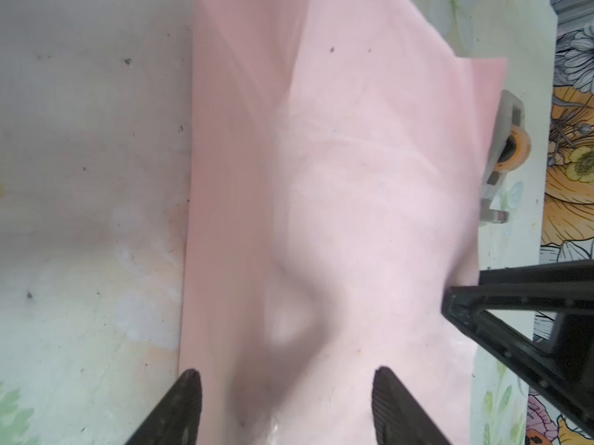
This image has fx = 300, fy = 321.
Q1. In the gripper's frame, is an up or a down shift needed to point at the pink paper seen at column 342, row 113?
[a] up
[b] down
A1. a

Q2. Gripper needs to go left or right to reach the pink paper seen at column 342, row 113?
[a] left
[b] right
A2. b

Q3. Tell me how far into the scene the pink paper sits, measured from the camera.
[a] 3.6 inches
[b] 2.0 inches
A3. a

